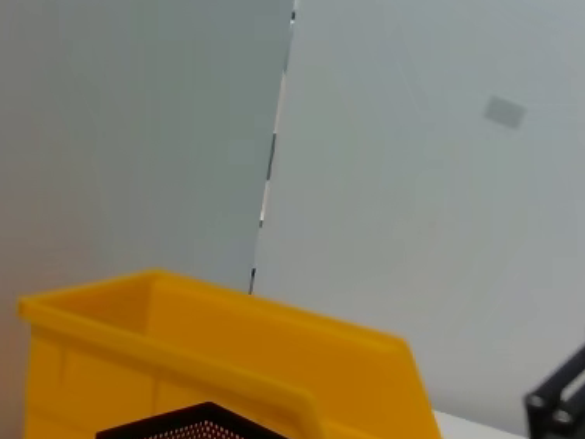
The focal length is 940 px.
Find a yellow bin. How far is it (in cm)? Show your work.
Location: (131, 348)
Edges: (28, 379), (419, 379)
Apparent span = 419 - 28 = 391 px
Actual span ≈ 22.2 cm
Distance from the camera = focal length · actual span / apparent span = 940 · 22.2 / 391 = 53.4 cm
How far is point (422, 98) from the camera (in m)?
0.83
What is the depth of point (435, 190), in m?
0.83
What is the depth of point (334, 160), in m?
0.86
